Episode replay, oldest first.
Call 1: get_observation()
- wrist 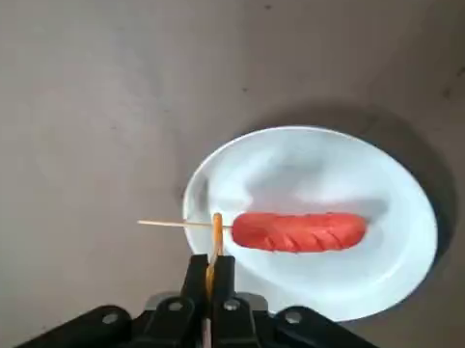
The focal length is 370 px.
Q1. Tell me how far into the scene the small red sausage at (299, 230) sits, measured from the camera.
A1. approx. 26.5 centimeters

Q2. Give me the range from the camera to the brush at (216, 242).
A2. approx. 17.8 centimeters

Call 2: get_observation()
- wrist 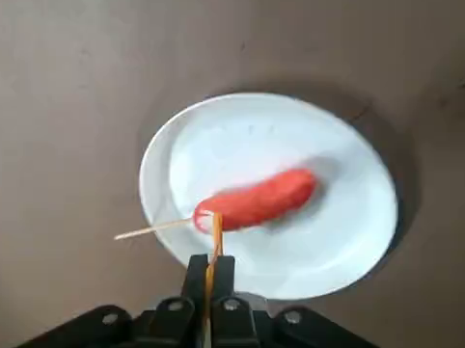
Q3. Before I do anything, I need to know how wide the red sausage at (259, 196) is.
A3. approx. 3.0 centimeters

